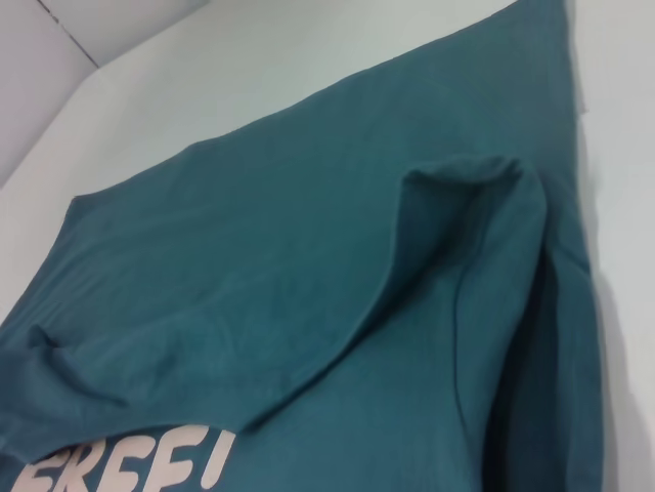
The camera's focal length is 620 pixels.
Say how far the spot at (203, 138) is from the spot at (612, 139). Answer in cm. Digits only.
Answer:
42.5
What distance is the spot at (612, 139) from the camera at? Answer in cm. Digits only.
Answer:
32.5
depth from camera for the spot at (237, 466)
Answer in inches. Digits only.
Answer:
12.3
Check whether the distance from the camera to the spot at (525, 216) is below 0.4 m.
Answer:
yep
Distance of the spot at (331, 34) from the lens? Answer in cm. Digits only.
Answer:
63.6
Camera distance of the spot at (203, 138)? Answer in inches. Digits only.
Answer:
25.2
